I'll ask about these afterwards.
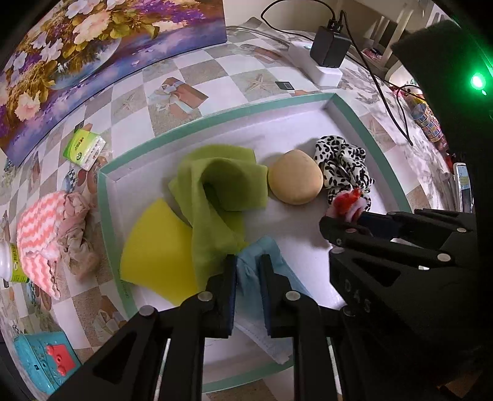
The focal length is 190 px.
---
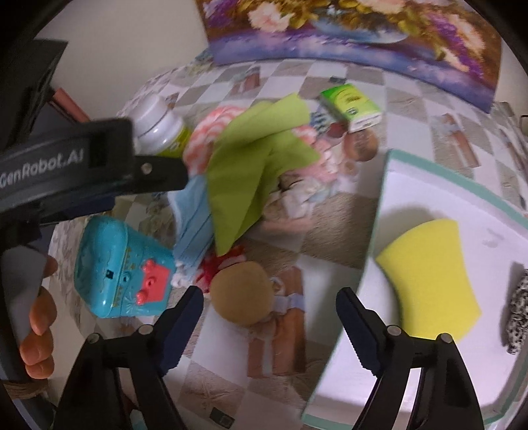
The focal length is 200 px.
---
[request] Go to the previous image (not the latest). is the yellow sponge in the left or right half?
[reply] Left
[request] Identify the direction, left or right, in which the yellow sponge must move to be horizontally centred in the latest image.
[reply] Left
